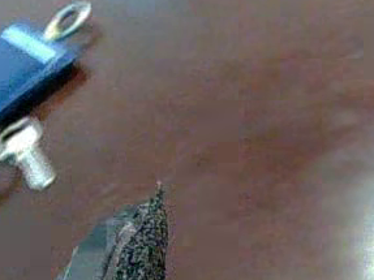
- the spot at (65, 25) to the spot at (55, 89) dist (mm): 60
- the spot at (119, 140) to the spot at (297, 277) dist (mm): 104
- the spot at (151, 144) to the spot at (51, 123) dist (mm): 61
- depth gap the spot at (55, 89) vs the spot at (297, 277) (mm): 124
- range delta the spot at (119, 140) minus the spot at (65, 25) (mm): -92
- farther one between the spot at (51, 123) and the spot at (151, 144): spot at (51, 123)
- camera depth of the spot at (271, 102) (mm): 202
